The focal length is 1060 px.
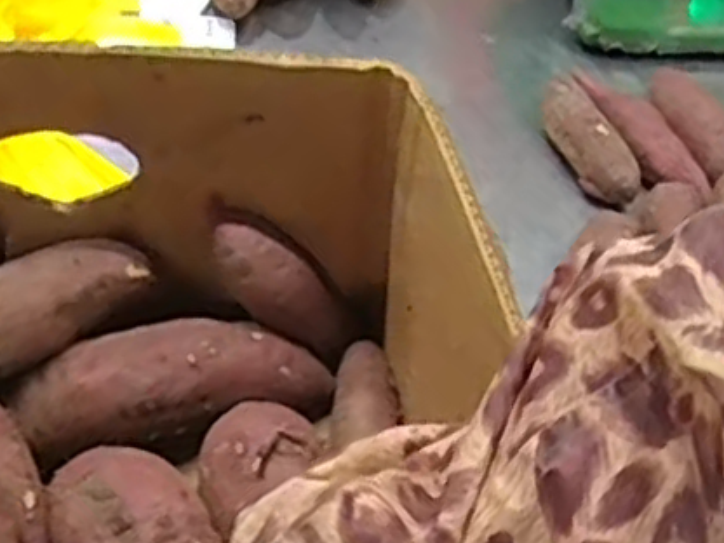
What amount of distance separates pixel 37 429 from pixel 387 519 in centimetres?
30.1

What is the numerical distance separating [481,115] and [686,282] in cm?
53.5

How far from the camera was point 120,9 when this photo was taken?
0.838 m

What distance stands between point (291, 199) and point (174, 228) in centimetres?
6.5

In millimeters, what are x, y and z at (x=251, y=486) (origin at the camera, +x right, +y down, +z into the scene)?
(-53, 105, 519)

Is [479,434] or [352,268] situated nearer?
[479,434]

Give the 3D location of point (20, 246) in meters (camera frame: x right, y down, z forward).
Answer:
(-0.177, -0.013, 0.571)

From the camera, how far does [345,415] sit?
570mm

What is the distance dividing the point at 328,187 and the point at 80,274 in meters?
0.134

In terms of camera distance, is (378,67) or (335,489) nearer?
(335,489)

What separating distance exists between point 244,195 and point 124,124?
0.231 feet

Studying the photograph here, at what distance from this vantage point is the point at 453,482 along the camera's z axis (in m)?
0.295

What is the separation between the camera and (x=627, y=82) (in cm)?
87.6

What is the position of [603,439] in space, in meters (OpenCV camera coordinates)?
(0.064, 0.045, 0.277)

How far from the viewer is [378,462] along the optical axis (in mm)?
345

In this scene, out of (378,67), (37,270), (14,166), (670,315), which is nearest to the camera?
(670,315)

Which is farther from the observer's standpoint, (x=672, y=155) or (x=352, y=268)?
(x=672, y=155)

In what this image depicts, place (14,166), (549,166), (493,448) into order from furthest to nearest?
(549,166) > (14,166) > (493,448)

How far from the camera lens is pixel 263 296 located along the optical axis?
57.2cm

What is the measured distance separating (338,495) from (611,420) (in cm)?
8.6

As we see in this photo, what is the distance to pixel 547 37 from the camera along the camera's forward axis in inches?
34.83

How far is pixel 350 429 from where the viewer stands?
564mm

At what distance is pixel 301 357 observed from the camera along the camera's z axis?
58.9cm
